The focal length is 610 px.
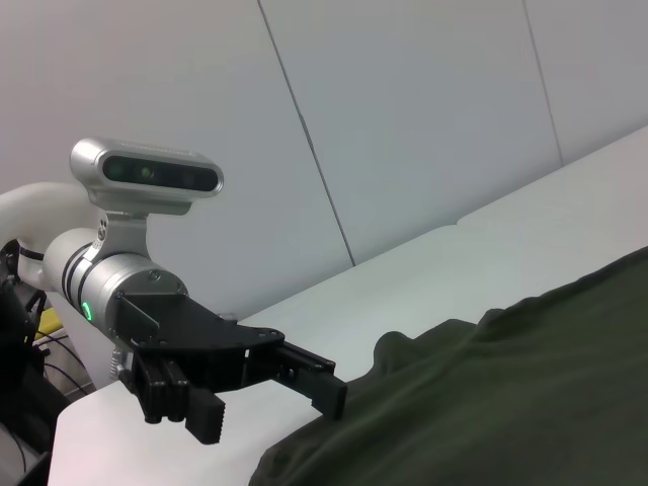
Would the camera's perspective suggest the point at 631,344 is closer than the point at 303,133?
Yes

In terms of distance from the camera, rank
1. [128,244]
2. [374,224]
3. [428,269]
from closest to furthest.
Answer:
[128,244] → [428,269] → [374,224]

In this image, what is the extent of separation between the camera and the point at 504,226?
2.716ft

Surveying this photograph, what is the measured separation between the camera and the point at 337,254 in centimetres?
92.6

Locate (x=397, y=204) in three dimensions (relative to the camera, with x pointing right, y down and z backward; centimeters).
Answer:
(10.4, -6.5, -94.0)

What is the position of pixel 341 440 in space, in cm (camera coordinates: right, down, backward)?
(0.9, 15.1, -47.8)

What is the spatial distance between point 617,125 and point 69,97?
2.752ft

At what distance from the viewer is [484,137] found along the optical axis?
0.959m

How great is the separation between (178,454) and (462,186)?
0.596 m

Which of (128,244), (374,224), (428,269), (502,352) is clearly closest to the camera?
(128,244)

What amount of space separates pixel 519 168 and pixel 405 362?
0.541 metres

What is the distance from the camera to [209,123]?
829mm

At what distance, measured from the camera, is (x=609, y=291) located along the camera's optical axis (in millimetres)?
555

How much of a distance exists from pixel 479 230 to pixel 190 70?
44.3 cm

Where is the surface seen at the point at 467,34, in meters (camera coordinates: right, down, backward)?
(0.203, -0.313, -0.914)

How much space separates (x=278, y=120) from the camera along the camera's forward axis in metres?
0.858

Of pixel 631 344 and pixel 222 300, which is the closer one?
pixel 631 344

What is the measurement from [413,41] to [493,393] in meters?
0.588

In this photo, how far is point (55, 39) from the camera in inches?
29.63

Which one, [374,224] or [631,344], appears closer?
[631,344]

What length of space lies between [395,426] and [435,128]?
1.861 ft

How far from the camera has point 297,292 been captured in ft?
2.985

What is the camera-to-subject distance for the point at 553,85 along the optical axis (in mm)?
975
